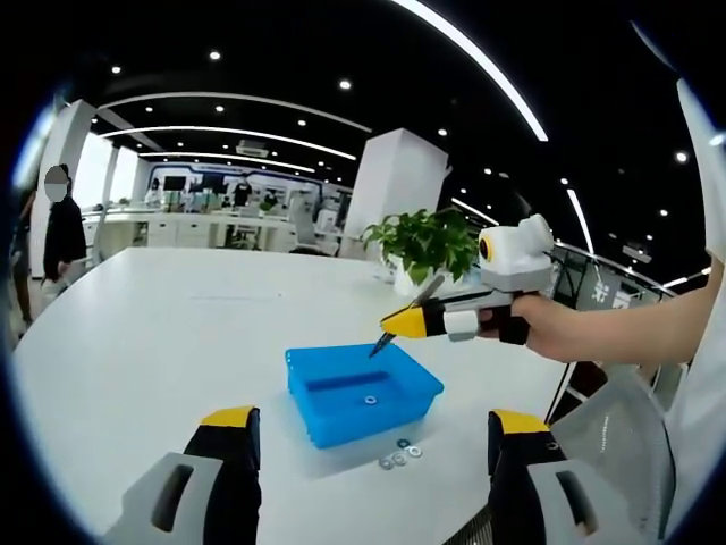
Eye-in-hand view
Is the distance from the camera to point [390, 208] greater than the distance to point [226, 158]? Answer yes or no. no
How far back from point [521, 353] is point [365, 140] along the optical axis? 3.10 m
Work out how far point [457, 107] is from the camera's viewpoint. 2.11 m
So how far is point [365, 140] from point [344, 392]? 4.47 m
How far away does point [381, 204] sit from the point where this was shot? 2.98 m
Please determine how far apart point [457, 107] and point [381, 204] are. 1.67 m
